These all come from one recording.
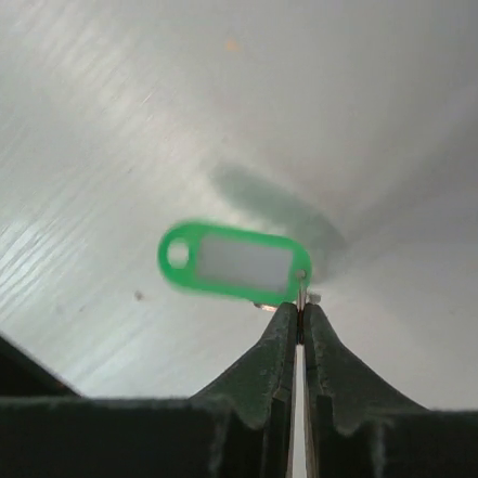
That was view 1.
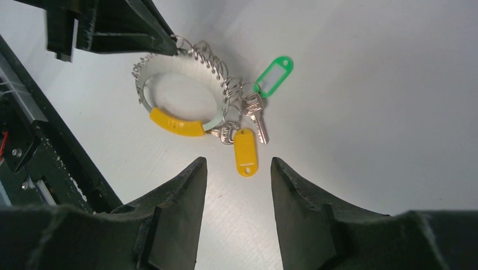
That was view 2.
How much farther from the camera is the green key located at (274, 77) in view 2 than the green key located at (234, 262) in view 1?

88 millimetres

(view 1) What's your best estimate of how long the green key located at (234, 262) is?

around 55 millimetres

